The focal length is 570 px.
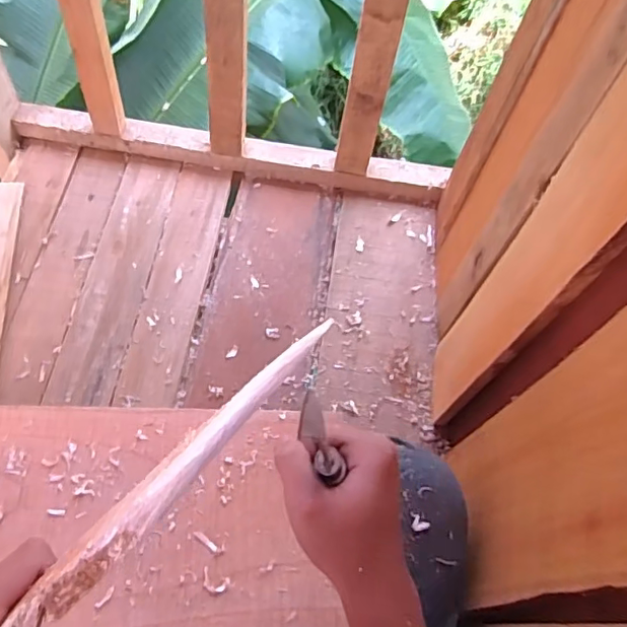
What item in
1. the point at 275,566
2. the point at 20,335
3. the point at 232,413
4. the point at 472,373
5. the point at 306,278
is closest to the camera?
the point at 232,413

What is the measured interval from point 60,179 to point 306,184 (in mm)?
410

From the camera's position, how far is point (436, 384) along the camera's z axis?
79.2cm

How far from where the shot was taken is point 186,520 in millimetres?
468

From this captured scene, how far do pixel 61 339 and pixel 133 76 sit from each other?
1.05 metres

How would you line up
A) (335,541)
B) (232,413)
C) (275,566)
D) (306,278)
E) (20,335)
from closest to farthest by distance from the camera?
(232,413) < (335,541) < (275,566) < (20,335) < (306,278)

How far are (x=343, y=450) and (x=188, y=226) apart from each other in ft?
2.06

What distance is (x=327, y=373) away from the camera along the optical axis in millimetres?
799

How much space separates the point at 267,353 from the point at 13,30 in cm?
137.8

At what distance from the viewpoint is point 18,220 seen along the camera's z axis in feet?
2.79

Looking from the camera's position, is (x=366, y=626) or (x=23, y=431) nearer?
(x=366, y=626)

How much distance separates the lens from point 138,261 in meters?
0.85

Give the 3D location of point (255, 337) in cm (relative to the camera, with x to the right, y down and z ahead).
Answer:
(-8.6, 3.4, 81.9)

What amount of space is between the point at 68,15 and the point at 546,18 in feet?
1.92

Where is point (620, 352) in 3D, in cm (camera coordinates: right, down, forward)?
(19.2, 2.5, 39.2)

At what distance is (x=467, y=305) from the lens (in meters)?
0.73

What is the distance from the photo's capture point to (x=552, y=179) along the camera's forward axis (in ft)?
1.75

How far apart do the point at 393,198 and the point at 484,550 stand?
1.899ft

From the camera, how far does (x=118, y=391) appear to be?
0.76 metres

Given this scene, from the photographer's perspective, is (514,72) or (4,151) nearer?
(514,72)

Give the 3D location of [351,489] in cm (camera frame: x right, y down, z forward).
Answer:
(2.0, 10.0, 33.2)

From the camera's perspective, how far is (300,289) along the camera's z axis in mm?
867

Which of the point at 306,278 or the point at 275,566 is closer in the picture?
the point at 275,566
